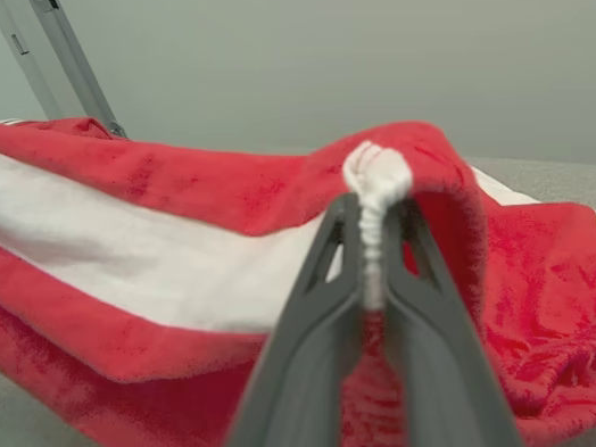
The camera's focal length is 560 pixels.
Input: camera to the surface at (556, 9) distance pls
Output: 56.1 cm
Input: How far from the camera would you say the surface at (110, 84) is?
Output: 106.8 cm
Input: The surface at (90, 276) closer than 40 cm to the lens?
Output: yes
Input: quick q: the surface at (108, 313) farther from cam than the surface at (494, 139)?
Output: no
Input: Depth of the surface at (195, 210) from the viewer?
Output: 17.0 cm
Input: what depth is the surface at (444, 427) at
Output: 6.3 cm
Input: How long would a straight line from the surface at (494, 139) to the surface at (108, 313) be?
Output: 62.4 cm
